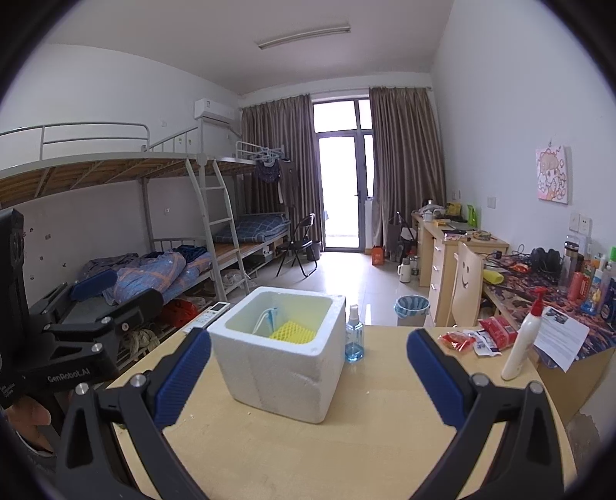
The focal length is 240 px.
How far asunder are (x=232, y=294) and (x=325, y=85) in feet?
11.685

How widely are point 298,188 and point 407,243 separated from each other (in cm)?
192.7

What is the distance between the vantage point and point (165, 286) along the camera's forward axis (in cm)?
137.4

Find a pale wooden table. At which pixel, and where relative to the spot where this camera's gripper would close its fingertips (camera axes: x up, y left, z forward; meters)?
[346,442], offset (-0.237, -0.057, 0.148)

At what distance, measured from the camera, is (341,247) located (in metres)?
3.954

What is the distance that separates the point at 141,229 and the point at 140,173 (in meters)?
0.672

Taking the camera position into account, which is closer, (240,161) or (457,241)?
(457,241)

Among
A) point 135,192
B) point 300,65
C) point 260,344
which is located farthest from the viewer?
point 300,65

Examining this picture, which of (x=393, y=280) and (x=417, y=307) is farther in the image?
(x=393, y=280)

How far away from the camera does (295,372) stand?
285 millimetres

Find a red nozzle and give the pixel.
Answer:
(537,307)

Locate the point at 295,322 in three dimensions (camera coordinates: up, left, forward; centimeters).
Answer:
(-11.7, 2.4, 44.6)

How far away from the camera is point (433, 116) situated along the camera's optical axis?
9.035 feet

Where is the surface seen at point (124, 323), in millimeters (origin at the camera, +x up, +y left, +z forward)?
(-37, 111, 107)

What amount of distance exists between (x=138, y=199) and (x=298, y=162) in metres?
2.490

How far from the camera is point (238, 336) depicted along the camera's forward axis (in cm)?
30.5

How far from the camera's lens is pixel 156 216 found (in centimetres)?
238.1

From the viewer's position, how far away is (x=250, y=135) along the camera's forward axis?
3706 mm

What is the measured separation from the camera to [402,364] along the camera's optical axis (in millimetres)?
434
